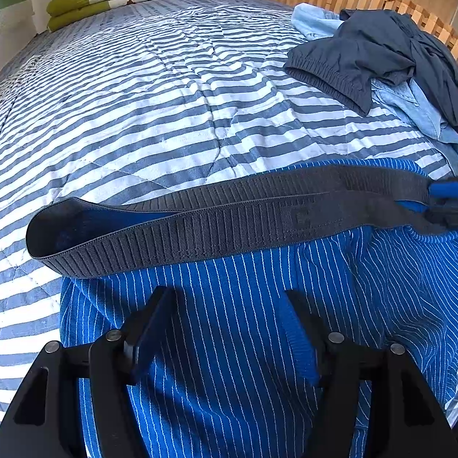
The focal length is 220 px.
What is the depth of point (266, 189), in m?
0.128
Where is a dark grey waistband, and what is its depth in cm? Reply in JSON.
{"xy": [75, 237], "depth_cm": 9.1}
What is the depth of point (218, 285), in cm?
11.5
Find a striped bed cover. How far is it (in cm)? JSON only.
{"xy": [144, 100], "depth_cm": 17.7}
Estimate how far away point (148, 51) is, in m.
0.230
